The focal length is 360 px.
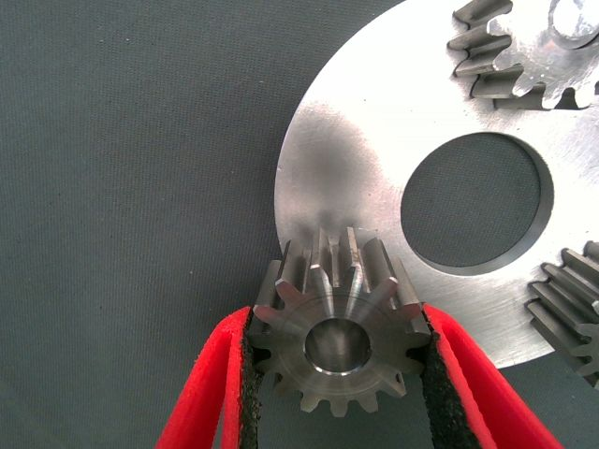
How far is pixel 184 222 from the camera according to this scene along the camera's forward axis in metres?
0.13

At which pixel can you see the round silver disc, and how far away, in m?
[364, 131], 0.108 m

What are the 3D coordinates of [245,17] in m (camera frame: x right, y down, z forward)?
(-0.017, -0.065, 0.108)

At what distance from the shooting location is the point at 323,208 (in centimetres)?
11.7

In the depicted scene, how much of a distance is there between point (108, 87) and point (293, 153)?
0.07m

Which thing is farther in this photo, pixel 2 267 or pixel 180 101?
pixel 2 267

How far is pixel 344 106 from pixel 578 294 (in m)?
0.09

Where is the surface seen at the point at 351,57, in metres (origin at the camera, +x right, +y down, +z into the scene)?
(0.014, -0.049, 0.101)

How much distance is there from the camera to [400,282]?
8.6cm

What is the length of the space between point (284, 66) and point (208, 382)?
0.09 m

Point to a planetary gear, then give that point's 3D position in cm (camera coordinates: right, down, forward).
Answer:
(337, 360), at (0.8, 3.1, 8.8)

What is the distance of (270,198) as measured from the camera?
0.414 ft

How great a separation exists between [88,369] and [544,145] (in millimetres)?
195

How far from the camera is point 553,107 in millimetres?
80

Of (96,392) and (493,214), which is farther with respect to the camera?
(96,392)

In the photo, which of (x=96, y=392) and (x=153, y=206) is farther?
(x=96, y=392)

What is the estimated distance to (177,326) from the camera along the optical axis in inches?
5.79

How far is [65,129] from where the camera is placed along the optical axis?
0.402ft

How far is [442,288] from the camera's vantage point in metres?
0.12
